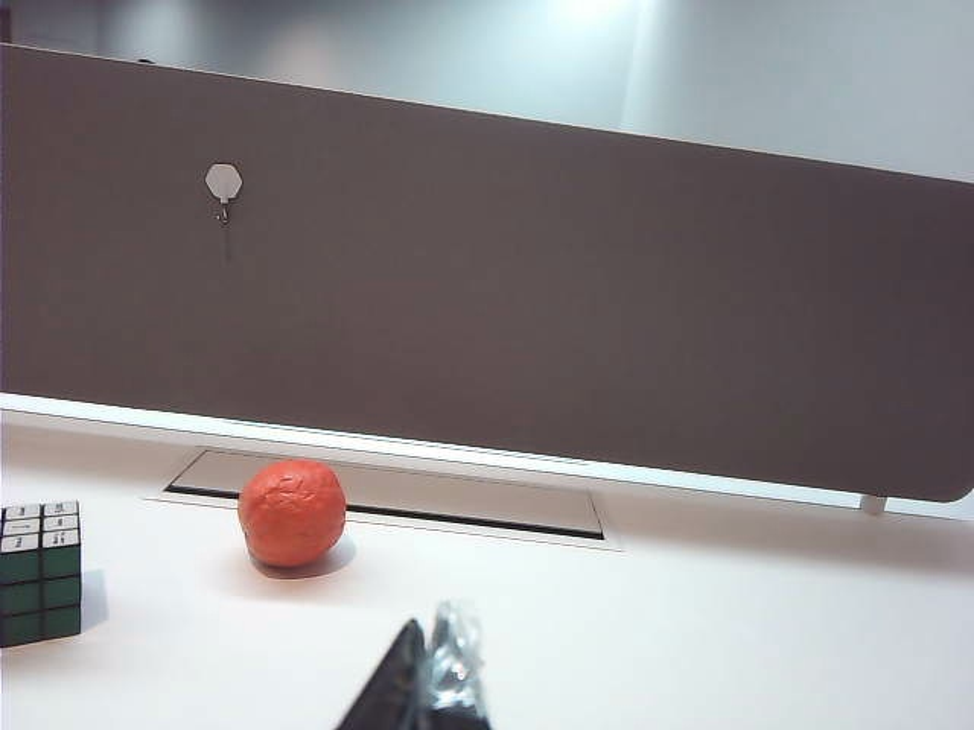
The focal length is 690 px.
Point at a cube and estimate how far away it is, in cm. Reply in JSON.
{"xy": [38, 533], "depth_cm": 38.4}
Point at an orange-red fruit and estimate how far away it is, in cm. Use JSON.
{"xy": [292, 505], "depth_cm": 45.7}
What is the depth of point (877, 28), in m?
1.002
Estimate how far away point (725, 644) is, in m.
0.464
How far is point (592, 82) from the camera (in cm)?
139.5
